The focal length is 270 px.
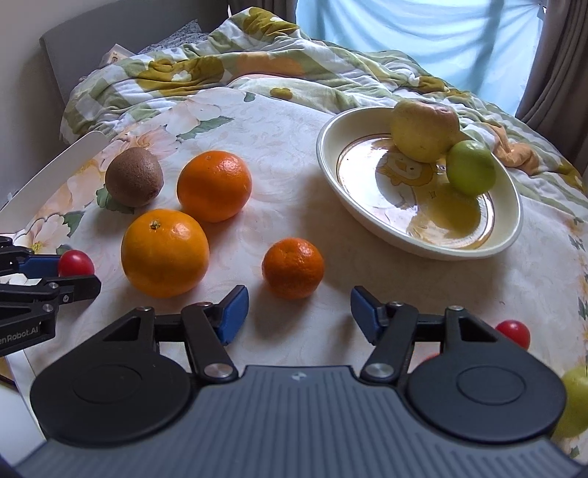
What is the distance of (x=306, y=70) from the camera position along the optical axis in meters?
0.773

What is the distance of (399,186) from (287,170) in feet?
0.331

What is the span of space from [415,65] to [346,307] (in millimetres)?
1173

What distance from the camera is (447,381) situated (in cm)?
4.8

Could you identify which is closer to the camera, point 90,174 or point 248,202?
point 248,202

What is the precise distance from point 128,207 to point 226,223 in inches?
3.88

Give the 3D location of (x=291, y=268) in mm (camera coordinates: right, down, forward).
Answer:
(-3, 23, 150)

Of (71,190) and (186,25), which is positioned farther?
(186,25)

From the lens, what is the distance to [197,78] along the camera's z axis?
2.656 ft

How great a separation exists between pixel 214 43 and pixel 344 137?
959 mm

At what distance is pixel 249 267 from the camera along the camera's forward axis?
179mm

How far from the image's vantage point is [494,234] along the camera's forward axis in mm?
183

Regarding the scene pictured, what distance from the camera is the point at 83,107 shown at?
64.7 cm

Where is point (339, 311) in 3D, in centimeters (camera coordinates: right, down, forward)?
(2.5, 5.2, 16.1)

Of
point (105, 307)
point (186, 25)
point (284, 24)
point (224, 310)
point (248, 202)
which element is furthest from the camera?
point (186, 25)

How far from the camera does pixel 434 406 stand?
4.1 cm

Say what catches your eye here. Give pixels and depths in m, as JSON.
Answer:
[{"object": "mandarin", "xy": [293, 267], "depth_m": 0.150}, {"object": "cream bowl", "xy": [512, 235], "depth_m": 0.160}, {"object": "green fruit", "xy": [470, 170], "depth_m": 0.197}, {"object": "yellow apple", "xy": [422, 131], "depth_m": 0.215}]

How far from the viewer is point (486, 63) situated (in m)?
0.917
